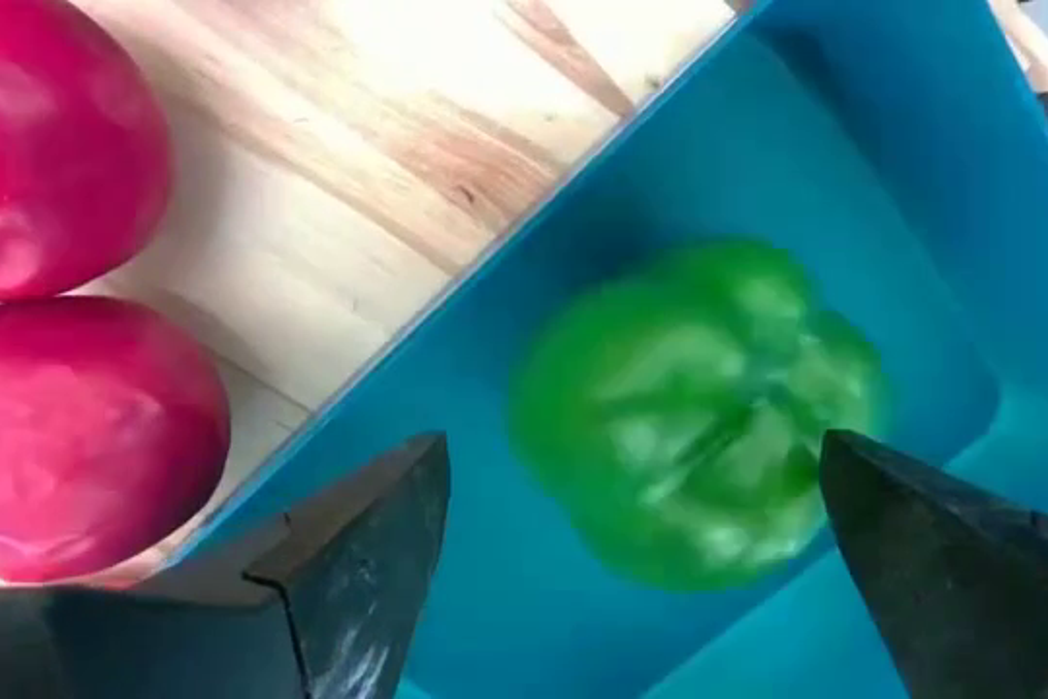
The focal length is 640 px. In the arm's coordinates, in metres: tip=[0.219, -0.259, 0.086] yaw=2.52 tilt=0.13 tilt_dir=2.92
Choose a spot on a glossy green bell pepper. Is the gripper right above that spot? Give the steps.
Glossy green bell pepper: pixel (693, 371)
Where the gripper would land: (617, 409)
Error right in the picture: about 0.016 m
Error up in the picture: about 0.007 m
Picture right, in the arm's axes = (cos(yaw), sin(yaw)) = (cos(2.52), sin(2.52)) = (-0.813, 0.582)
Picture up, in the arm's axes = (-sin(yaw), cos(yaw)) = (-0.582, -0.813)
Move = error right * picture right + error up * picture up = 0.016 * (-0.813, 0.582) + 0.007 * (-0.582, -0.813) = (-0.017, 0.004) m
Goal = tip + move = (0.219, -0.259) + (-0.017, 0.004) = (0.202, -0.255) m
Distance to move = sqrt((-0.017)^2 + 0.004^2) = 0.017 m
Lined up (within 0.02 m)? 0.017 < 0.02, so yes
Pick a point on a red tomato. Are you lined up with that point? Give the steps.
Red tomato: pixel (90, 416)
Where the gripper would land: (617, 409)
Error right in the picture: about -0.110 m
Error up in the picture: about -0.003 m
Picture right, in the arm's axes = (cos(yaw), sin(yaw)) = (cos(2.52), sin(2.52)) = (-0.813, 0.582)
Picture up, in the arm's axes = (-sin(yaw), cos(yaw)) = (-0.582, -0.813)
Move = error right * picture right + error up * picture up = -0.110 * (-0.813, 0.582) + (-0.003) * (-0.582, -0.813) = (0.091, -0.062) m
Goal = tip + move = (0.219, -0.259) + (0.091, -0.062) = (0.310, -0.321) m
Distance to move = sqrt(0.091^2 + (-0.062)^2) = 0.110 m
Lined up (within 0.02 m)? 0.110 >= 0.02, so no
